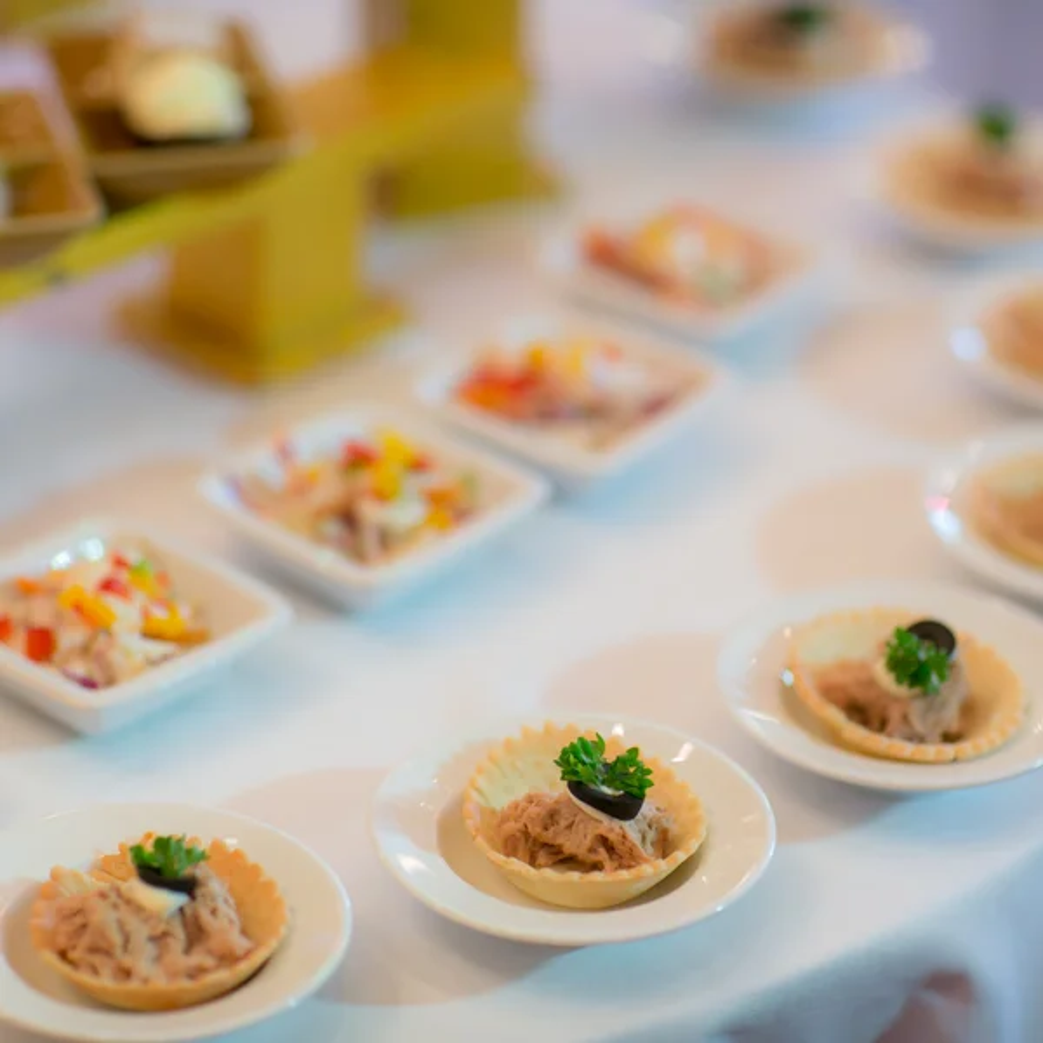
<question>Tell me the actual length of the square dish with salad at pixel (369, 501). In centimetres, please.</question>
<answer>My estimate is 12.1 centimetres.</answer>
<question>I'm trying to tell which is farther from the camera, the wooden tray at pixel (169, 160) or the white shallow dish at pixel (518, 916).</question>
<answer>It's the wooden tray.</answer>
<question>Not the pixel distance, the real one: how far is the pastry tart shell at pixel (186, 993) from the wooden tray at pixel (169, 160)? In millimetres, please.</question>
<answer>I'd say 404 millimetres.</answer>
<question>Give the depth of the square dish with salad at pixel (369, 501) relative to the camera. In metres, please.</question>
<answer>Depth: 0.918 metres.</answer>
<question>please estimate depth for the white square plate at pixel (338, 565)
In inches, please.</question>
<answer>35.0 inches from the camera.</answer>
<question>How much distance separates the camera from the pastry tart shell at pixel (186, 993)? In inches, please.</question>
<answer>Around 27.8 inches.</answer>
